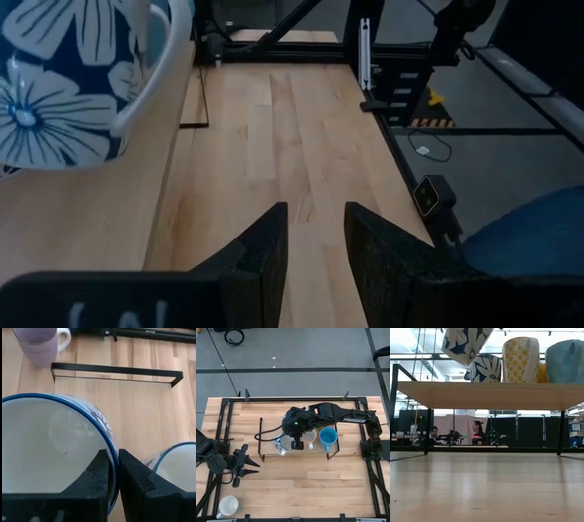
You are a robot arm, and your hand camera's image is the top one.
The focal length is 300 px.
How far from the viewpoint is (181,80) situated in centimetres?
35.4

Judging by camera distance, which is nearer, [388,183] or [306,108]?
[388,183]

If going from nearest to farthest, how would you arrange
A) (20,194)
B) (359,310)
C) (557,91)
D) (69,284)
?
(69,284)
(20,194)
(359,310)
(557,91)

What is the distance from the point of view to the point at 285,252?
0.311 feet

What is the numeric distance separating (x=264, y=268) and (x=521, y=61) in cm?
352.3

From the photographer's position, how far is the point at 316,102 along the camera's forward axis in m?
0.61

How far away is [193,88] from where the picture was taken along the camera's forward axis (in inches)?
23.69

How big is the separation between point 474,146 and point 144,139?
202.1cm

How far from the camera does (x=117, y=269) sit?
19.2 cm

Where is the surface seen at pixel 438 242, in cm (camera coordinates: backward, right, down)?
(-39.8, 19.4, 10.4)

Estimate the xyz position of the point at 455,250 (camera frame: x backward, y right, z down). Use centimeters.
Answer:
(-37.9, 20.9, 10.8)

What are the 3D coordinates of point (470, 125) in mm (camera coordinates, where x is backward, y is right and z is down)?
(-2019, 1212, -283)

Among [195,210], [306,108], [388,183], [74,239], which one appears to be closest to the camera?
[74,239]

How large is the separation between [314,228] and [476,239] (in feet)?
1.19

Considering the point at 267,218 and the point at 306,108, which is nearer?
the point at 267,218

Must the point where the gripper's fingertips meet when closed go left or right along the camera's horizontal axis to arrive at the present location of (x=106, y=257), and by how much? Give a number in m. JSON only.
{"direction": "left", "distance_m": 0.136}

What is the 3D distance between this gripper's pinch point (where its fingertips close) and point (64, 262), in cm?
18.6

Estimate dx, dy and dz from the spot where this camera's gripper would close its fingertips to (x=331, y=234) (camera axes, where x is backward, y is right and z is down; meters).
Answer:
(-0.285, 0.040, 0.072)

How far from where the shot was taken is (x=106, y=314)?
0.115 feet

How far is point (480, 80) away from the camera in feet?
8.11

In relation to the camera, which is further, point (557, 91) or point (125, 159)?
point (557, 91)

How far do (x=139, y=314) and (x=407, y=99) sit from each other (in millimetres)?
853

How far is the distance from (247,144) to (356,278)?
0.42 metres

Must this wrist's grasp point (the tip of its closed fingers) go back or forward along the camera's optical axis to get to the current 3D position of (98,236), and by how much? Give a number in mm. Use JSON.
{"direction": "forward", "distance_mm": 98}

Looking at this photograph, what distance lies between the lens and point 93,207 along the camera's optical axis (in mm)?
224

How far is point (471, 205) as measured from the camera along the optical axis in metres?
1.51

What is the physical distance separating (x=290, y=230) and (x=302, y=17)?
467mm
